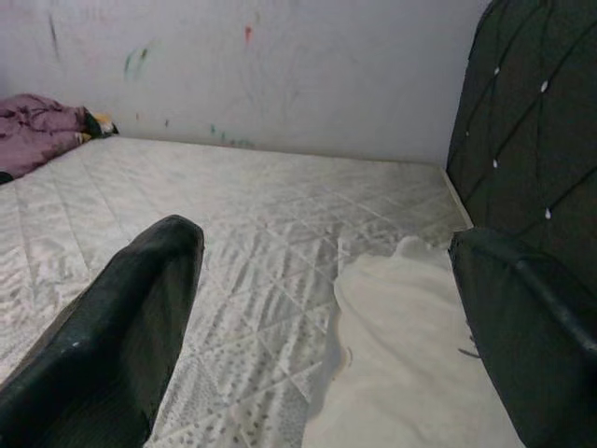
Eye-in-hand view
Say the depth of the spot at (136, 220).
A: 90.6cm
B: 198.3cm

A

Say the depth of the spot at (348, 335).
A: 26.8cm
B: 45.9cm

B

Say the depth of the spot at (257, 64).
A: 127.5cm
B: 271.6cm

A

